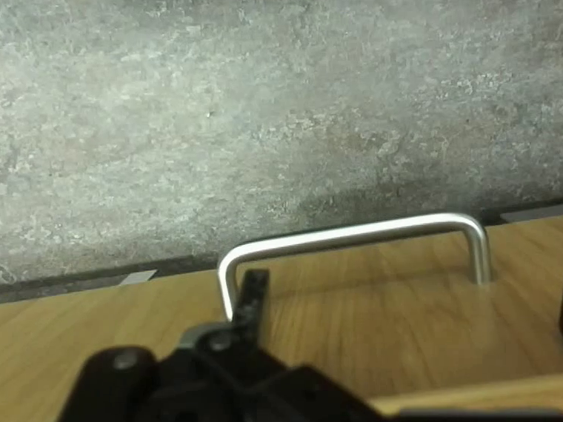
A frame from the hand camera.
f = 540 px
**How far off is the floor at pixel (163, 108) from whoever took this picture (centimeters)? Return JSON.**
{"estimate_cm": 99.2}

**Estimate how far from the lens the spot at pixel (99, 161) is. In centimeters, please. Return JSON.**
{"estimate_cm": 103.1}

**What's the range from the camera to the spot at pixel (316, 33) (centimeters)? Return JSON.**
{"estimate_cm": 92.8}

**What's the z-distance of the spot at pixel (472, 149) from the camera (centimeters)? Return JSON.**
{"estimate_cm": 94.1}

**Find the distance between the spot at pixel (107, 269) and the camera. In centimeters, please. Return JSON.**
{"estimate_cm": 108.2}

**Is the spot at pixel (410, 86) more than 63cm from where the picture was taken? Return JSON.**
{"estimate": true}

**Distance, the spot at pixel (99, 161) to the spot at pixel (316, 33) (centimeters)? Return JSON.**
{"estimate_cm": 46.1}

